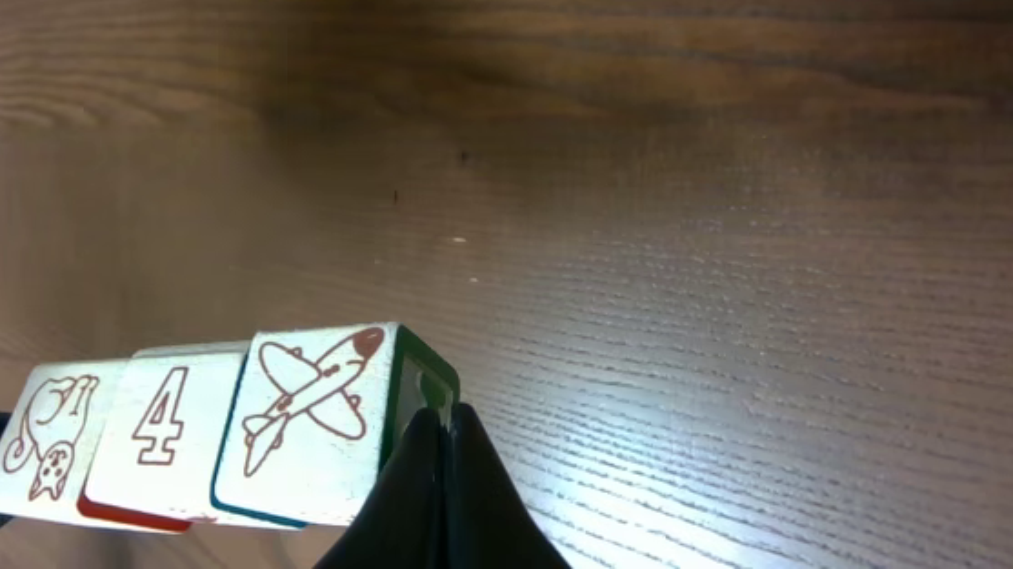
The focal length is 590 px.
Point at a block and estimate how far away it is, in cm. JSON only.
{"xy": [337, 384], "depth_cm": 9.7}
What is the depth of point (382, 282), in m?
0.268
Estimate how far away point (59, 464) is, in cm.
12.2
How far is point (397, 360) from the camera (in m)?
0.095
